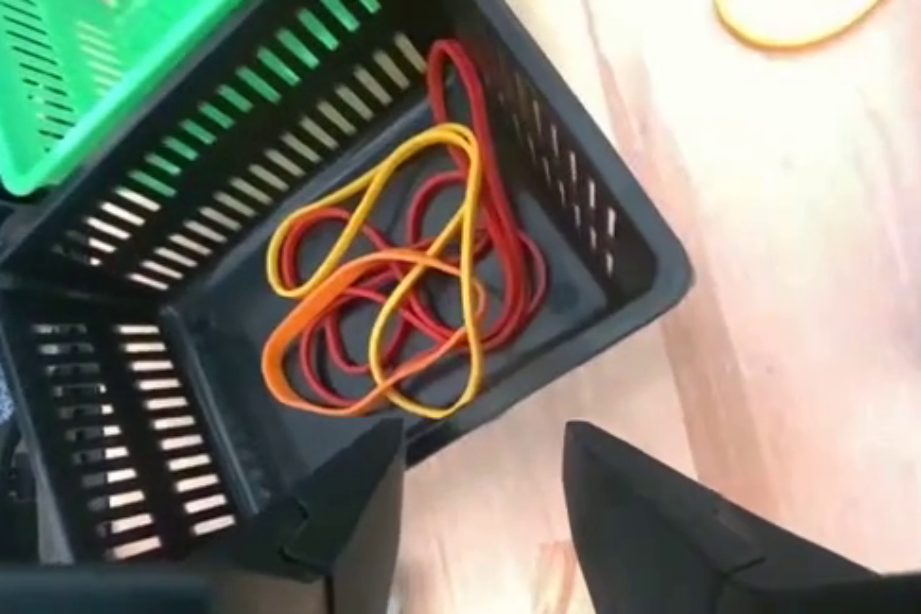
how far should the hand go to the side and up or down to be in front of the green tray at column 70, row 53
Reply in plain English.
Answer: Just 14.3 centimeters left and 7.6 centimeters up.
Quick check: fingertips to the green tray, along the approach axis, how far? Reply in plain English.
Answer: Something like 14.1 centimeters.
